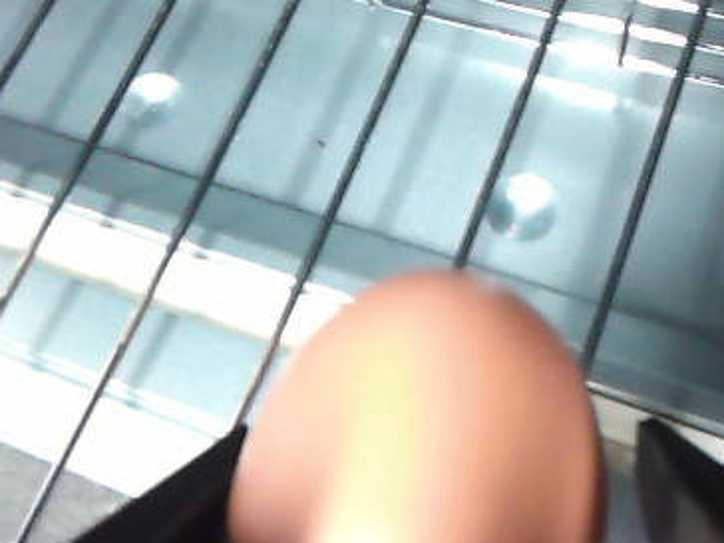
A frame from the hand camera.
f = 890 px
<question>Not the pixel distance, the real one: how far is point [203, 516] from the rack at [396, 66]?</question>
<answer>138 mm.</answer>
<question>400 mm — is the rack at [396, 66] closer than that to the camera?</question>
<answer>Yes.</answer>
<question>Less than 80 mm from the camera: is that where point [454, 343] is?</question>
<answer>No.</answer>
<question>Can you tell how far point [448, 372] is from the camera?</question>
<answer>100 mm.</answer>
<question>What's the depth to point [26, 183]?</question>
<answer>218 mm.</answer>
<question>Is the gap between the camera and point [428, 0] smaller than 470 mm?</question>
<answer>Yes.</answer>
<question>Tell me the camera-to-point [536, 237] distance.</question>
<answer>207 mm.</answer>
